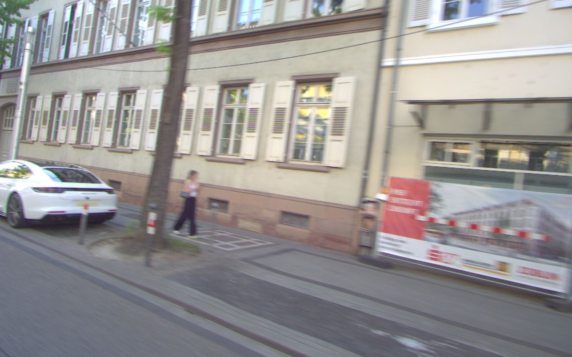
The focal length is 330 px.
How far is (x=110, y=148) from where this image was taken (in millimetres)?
14110

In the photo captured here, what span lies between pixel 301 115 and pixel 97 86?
33.1 ft

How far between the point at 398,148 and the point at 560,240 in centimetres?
355

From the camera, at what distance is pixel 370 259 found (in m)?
7.63

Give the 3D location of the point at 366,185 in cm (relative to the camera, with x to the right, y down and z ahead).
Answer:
(206, 18, 862)

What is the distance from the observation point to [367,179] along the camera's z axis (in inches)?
339

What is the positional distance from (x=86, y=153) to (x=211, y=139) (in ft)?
25.1

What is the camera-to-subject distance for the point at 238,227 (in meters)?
10.4

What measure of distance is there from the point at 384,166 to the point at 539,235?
10.8 ft

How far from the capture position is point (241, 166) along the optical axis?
10.7m

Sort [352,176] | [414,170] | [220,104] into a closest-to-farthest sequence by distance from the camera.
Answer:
1. [414,170]
2. [352,176]
3. [220,104]

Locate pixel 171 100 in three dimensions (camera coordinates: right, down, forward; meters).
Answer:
(-2.21, -1.45, 6.39)

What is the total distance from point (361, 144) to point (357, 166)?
0.58m

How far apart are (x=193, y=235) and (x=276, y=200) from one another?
9.11 ft

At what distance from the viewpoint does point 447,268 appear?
7.44m

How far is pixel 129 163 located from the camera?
13505mm

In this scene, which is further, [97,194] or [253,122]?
[253,122]

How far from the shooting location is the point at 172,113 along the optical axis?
640 centimetres

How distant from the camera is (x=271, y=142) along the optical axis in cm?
1014

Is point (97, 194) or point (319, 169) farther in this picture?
point (319, 169)

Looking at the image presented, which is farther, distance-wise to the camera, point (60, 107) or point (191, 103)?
point (60, 107)

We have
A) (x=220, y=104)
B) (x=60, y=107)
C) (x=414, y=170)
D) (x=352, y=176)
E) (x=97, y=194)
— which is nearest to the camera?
(x=97, y=194)

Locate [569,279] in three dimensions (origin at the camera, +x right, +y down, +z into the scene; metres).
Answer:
(5.29, 1.82, 6.36)
